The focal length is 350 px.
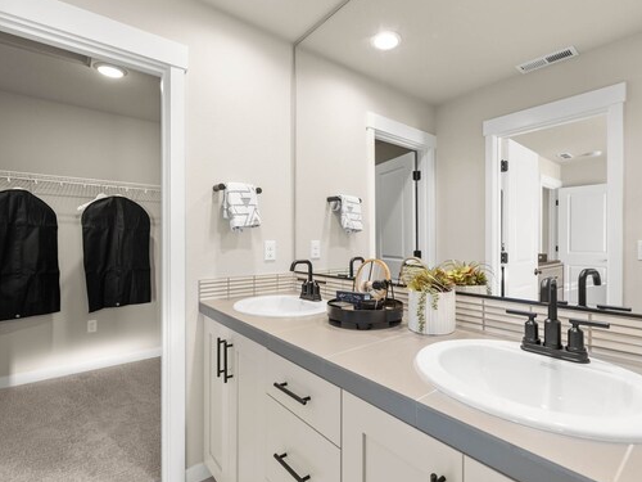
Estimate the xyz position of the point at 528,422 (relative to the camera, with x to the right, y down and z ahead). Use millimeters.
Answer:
(354, 308, 569)

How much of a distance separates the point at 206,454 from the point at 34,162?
295cm

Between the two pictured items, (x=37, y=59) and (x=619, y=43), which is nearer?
(x=619, y=43)

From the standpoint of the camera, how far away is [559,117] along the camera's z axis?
100 cm

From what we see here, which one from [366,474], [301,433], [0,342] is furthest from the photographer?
[0,342]

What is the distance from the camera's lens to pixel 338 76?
193 cm

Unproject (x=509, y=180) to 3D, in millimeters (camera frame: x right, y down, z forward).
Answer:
(637, -203, 1144)

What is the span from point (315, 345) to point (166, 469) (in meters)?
1.26

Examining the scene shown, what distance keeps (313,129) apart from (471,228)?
1.20 meters

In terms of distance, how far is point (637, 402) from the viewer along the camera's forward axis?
655 mm

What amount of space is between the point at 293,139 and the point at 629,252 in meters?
1.79

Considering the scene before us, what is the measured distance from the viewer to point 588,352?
35.2 inches

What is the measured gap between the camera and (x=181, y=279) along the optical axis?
1.79 metres

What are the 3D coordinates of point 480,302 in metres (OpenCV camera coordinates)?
(0.56, 0.21, 1.18)

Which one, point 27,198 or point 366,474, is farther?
point 27,198

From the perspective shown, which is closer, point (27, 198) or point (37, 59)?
point (37, 59)

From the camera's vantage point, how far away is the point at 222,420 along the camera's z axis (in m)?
1.60

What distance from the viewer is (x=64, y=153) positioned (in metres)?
3.38

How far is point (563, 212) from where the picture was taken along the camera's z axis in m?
0.94

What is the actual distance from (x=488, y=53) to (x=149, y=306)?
12.4ft

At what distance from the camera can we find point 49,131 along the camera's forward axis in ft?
10.9

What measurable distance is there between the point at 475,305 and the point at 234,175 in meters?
1.41

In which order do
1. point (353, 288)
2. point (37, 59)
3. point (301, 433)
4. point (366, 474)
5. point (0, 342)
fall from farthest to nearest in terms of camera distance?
point (0, 342), point (37, 59), point (353, 288), point (301, 433), point (366, 474)
